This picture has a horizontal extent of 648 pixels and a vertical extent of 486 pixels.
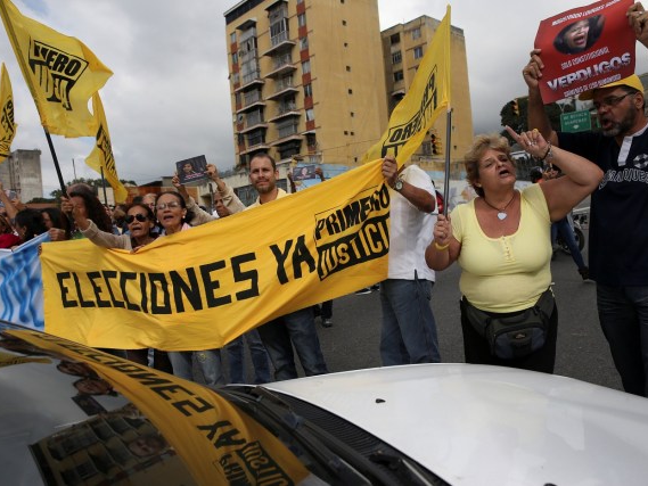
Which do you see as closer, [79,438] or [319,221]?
[79,438]

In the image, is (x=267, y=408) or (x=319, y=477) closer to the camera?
(x=319, y=477)

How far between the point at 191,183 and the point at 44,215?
183 ft

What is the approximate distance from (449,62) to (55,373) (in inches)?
99.1

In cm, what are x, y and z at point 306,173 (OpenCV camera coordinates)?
(-141, -575, 4113)

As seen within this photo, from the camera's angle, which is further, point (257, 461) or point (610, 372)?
point (610, 372)

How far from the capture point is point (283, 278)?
11.3 ft

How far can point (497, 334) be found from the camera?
2431 mm

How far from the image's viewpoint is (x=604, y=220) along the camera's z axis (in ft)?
8.14

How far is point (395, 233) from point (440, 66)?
111 cm

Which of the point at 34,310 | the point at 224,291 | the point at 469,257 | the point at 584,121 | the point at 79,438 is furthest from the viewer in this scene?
the point at 584,121

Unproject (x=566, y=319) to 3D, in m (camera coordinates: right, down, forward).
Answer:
(2.63, 0.83, 5.32)

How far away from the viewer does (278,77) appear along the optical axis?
5984 cm

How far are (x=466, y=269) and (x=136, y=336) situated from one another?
8.23ft

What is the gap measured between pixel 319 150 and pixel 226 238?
5285cm

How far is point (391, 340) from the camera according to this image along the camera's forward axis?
135 inches

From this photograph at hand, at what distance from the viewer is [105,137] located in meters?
5.05

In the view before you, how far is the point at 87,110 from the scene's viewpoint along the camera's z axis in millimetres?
4409

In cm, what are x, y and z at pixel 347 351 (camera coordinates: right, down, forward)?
(24, 110, 506)

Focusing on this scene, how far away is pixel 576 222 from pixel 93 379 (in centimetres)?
1439

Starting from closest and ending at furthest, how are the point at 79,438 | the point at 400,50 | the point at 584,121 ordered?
the point at 79,438 < the point at 584,121 < the point at 400,50

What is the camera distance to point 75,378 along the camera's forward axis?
4.61 ft

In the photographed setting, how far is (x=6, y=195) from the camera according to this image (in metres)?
6.08
